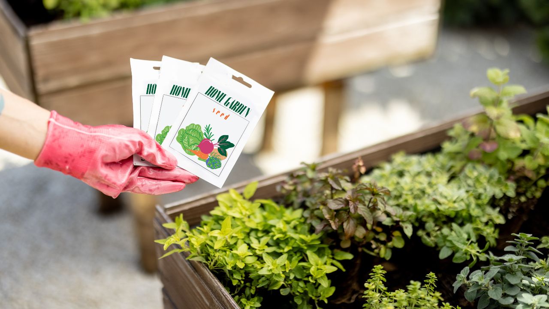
The green herb plant seen at <260, 250> sits 107.3 centimeters from the camera.
The 3D distance between the white seed packet seen at <216, 122> and the spot at pixel <122, 158> comes to 14.0 centimeters.
The estimated depth of the white seed packet seen at <216, 122> from the camera is 109.2 centimeters.
The camera sees the spot at pixel <547, 183> at a depth of 120.9 centimeters.
Seen from the camera, the mint plant seen at <446, 201> lies at a depth of 114.9 centimeters.
The pink gardening glove is at a depth of 103.2 centimeters.
